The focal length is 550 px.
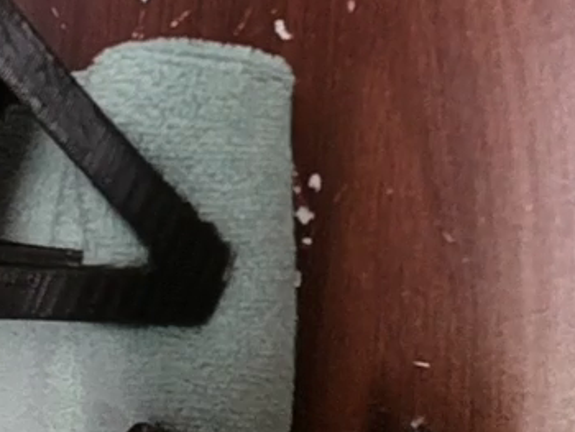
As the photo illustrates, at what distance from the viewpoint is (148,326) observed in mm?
105

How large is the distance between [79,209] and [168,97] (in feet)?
0.111

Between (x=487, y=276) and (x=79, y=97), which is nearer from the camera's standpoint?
(x=79, y=97)

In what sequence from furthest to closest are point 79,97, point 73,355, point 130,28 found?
point 130,28, point 73,355, point 79,97

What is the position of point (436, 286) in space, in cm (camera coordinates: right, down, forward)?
(3.3, 1.6, 12.0)

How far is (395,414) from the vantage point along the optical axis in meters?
0.121

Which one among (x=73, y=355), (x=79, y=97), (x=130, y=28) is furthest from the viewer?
(x=130, y=28)

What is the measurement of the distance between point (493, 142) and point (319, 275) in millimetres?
50

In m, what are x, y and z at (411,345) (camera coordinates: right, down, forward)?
(0.028, 0.030, 0.121)

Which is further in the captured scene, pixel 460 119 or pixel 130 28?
pixel 130 28

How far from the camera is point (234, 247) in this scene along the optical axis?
108 millimetres

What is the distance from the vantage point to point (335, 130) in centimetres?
12.9

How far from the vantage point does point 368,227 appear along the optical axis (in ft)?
0.412

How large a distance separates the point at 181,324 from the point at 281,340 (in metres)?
0.021

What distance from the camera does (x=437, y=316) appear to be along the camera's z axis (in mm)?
120

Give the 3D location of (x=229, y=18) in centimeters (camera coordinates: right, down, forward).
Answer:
(-1.5, -5.2, 14.0)

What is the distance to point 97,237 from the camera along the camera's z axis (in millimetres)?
104

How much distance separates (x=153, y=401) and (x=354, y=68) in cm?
8.8

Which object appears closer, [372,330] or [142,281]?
[142,281]

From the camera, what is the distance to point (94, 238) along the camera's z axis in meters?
0.104

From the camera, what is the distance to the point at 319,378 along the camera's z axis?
0.127 metres

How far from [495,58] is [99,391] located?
115 millimetres
